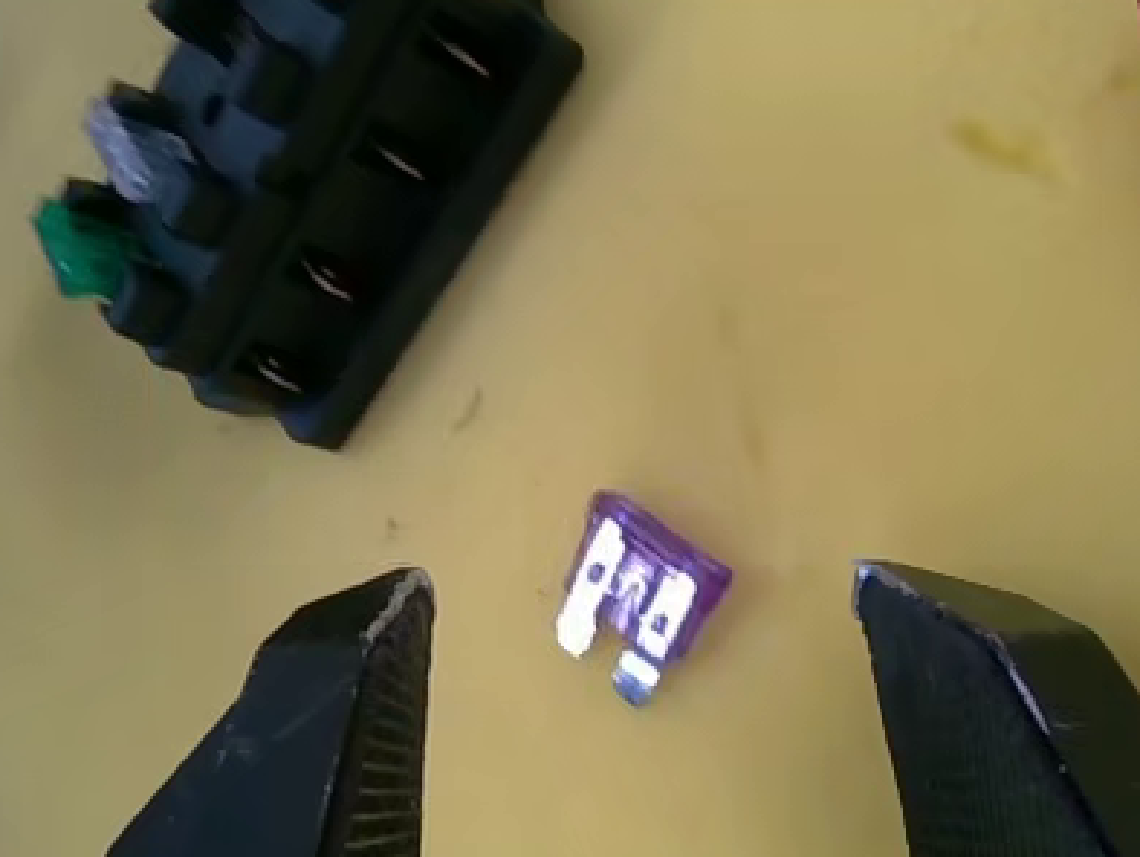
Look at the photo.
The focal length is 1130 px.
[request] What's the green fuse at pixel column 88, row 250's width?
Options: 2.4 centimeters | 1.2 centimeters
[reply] 1.2 centimeters
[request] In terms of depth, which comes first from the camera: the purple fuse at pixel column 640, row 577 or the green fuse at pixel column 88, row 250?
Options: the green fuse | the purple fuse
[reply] the purple fuse
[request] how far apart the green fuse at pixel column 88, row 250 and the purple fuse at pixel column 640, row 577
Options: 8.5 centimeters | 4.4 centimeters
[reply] 8.5 centimeters
